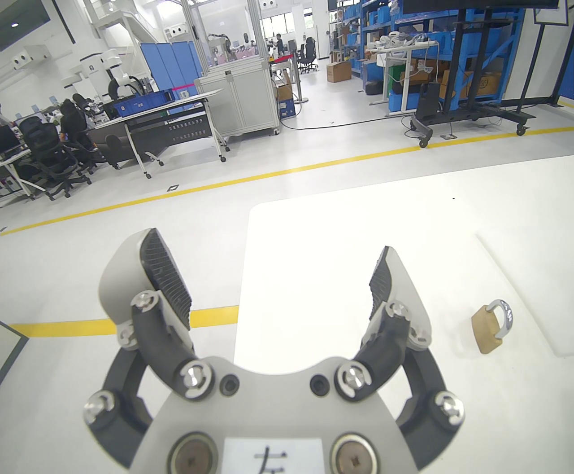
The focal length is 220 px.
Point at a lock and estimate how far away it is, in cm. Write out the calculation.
Location: (489, 330)
Edge pixels: (483, 306), (502, 343)
Size in pixels = sqrt((502 - 483)^2 + (343 - 306)^2) = 42 px
Physical size ≈ 4.1 cm
Depth = focal length * physical size / size in pixels = 220 * 4.1 / 42 = 21.5 cm
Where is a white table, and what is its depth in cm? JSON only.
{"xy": [358, 234], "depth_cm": 38.3}
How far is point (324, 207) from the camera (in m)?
0.450
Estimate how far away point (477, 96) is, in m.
2.370
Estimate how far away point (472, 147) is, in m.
1.867
